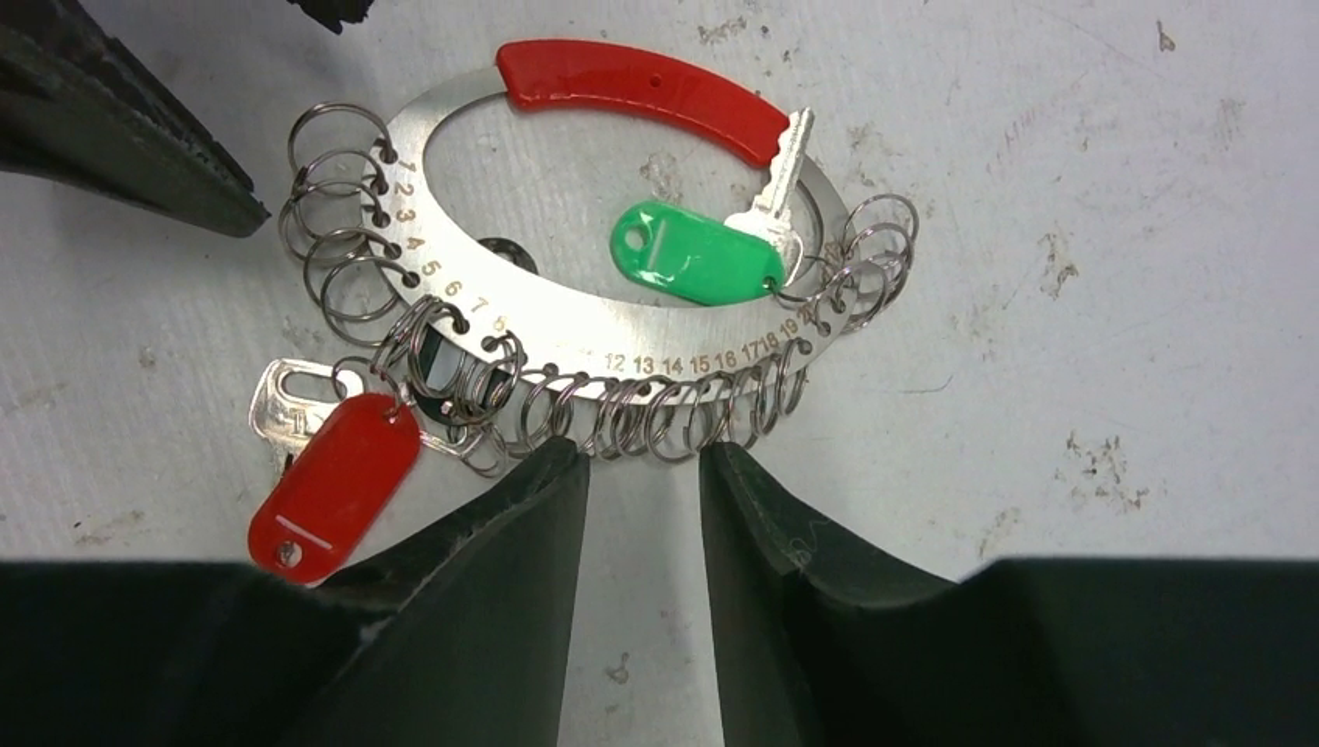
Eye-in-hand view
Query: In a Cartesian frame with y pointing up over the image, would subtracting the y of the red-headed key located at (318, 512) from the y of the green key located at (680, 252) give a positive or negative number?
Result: positive
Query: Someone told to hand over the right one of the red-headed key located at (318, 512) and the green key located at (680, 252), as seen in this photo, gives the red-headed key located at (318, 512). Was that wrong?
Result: yes
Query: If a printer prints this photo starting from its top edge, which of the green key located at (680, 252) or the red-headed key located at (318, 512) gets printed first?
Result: the green key
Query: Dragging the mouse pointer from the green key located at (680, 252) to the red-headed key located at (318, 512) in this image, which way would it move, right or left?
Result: left
